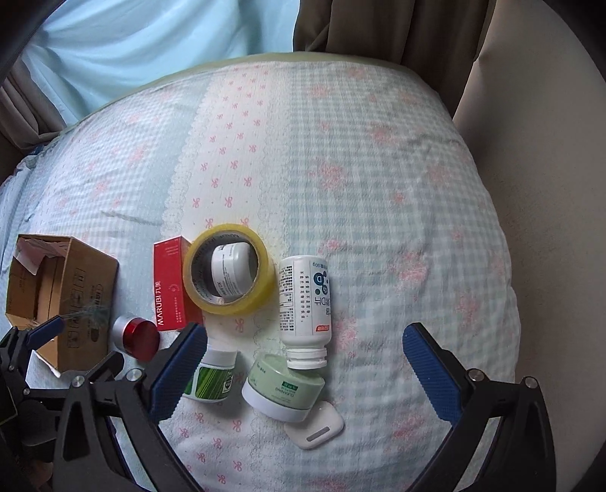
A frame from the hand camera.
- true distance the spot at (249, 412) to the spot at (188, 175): 31.9 centimetres
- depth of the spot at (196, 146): 31.1 centimetres
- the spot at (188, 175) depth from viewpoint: 29.3 centimetres
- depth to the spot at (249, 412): 20.7 centimetres
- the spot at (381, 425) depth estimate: 19.2 centimetres
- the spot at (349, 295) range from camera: 24.1 centimetres
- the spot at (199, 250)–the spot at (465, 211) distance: 34.9 centimetres
